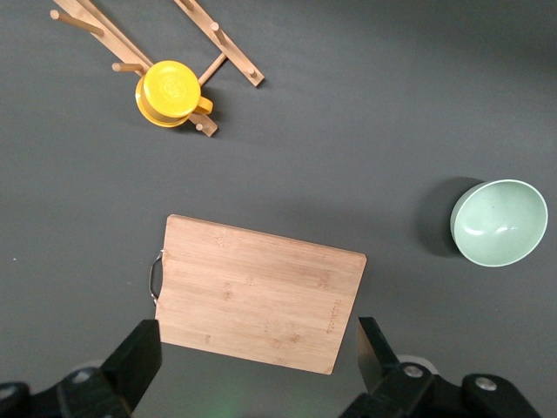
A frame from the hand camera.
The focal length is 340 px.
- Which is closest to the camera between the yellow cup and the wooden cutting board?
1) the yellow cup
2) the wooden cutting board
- 1
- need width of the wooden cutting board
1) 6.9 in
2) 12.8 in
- 2
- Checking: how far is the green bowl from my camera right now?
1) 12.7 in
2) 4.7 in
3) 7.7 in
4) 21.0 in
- 4
